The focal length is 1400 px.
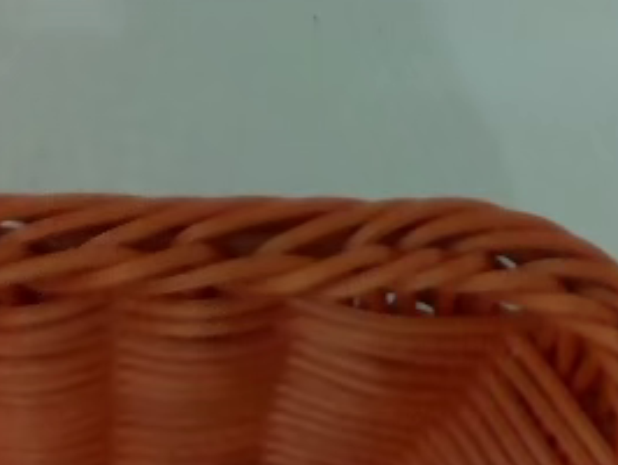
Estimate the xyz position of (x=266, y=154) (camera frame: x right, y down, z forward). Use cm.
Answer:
(-0.8, -1.5, 27.4)

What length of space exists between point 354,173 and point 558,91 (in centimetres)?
4.5

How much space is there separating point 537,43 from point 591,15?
0.043ft

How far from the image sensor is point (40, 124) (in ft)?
0.90

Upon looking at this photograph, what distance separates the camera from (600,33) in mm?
286

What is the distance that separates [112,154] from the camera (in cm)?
27.3

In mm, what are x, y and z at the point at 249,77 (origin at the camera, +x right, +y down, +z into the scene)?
(-12, -30, 279)

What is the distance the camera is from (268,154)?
0.27m

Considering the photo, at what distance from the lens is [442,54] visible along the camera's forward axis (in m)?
0.28

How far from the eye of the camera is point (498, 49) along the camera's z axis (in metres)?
0.28

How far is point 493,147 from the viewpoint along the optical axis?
0.28m

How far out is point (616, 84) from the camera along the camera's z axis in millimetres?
283

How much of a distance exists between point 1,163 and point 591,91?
0.12 m

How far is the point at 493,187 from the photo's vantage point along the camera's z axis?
0.901ft

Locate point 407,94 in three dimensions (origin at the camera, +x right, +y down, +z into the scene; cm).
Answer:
(2.0, -2.7, 28.0)
